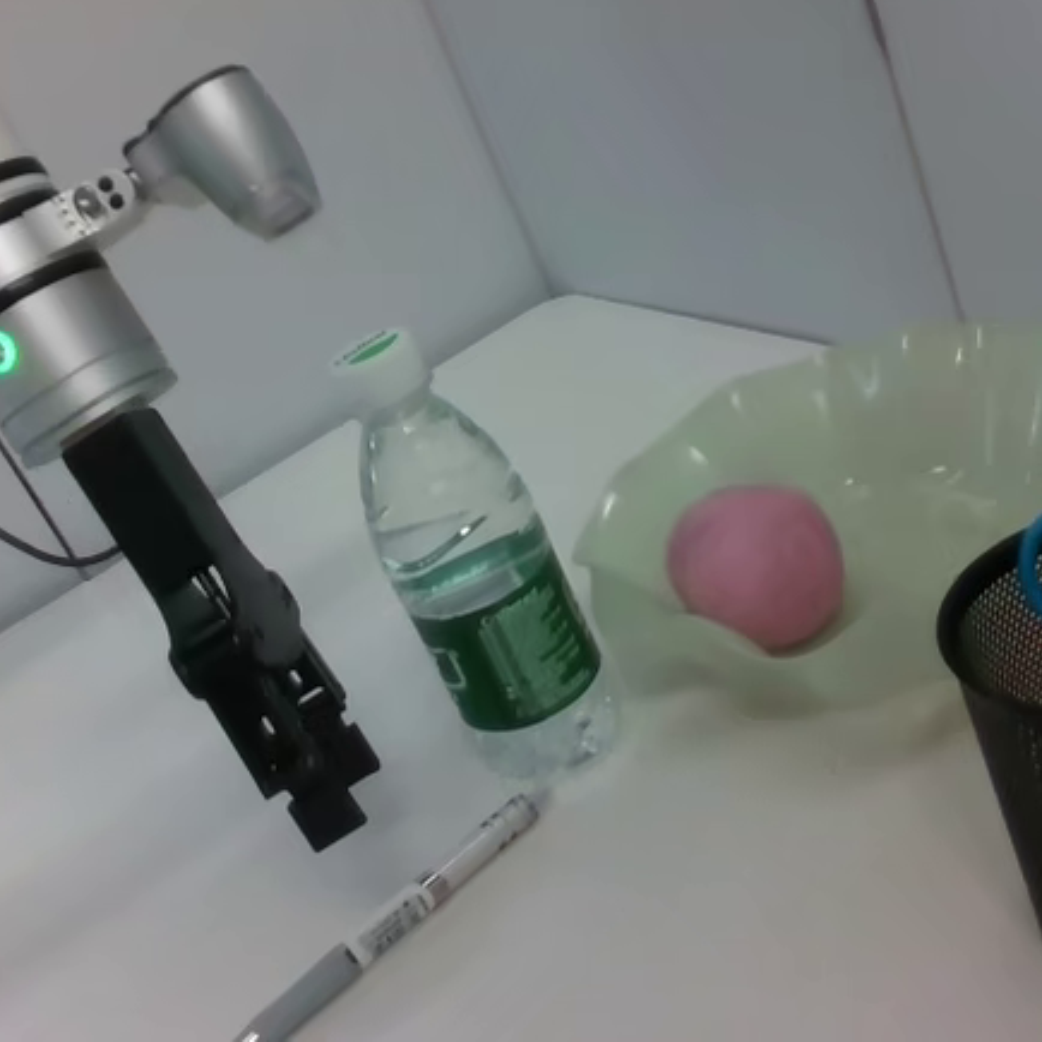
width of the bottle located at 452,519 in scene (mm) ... 58
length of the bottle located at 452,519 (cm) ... 18
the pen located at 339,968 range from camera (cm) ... 50
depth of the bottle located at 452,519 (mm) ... 504
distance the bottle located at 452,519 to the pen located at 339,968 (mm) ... 157
